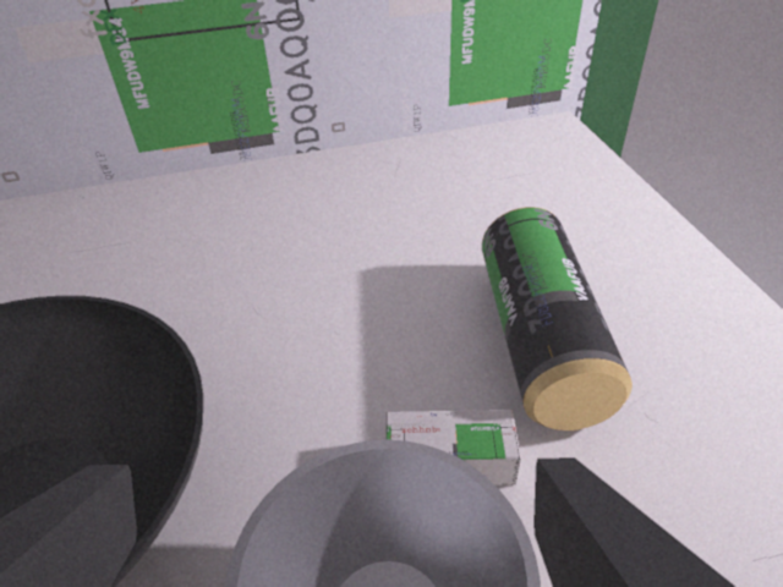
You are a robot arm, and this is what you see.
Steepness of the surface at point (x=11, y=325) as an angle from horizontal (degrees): 59 degrees
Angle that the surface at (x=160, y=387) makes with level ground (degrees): 43 degrees
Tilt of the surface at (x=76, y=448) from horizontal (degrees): 0 degrees
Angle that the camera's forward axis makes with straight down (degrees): 48 degrees
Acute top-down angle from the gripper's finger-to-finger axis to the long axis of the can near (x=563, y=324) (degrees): 88 degrees
